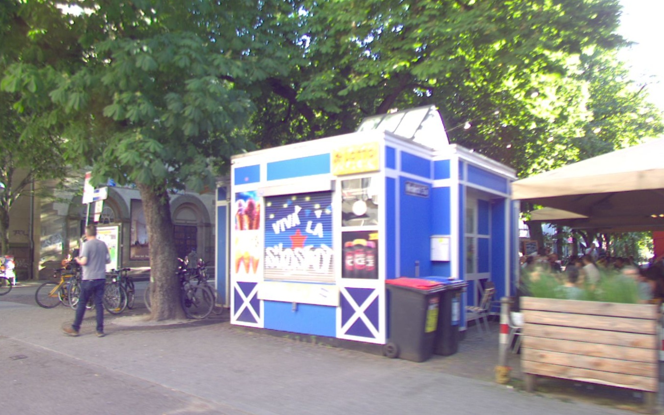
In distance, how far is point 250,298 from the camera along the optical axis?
835cm

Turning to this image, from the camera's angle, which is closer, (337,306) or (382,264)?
(382,264)

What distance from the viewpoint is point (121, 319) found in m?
10.0

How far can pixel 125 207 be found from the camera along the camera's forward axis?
26240mm

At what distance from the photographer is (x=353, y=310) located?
706 centimetres

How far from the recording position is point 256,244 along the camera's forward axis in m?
8.33

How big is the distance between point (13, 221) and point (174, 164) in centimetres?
1776

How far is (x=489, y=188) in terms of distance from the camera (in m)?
9.17

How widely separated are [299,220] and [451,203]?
247cm

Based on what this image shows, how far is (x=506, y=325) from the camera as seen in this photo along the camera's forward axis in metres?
9.78

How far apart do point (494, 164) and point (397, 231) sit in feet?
10.9

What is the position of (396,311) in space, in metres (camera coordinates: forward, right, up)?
(6.89, 0.91, -1.42)

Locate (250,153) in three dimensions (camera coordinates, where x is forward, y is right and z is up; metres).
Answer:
(8.50, -1.41, 0.90)

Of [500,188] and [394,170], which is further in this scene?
[500,188]

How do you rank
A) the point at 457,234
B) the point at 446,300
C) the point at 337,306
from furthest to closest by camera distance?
the point at 457,234 → the point at 337,306 → the point at 446,300

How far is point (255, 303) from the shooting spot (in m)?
8.27

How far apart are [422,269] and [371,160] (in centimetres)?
190

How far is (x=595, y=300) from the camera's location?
521cm

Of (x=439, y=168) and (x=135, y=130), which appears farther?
(x=135, y=130)

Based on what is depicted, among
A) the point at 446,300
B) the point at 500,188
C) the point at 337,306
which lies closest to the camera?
the point at 446,300

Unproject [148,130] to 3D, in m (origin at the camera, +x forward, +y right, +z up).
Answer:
(8.64, -3.25, 1.32)

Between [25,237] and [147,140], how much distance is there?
19.3 meters

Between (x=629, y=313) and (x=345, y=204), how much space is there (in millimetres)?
3800
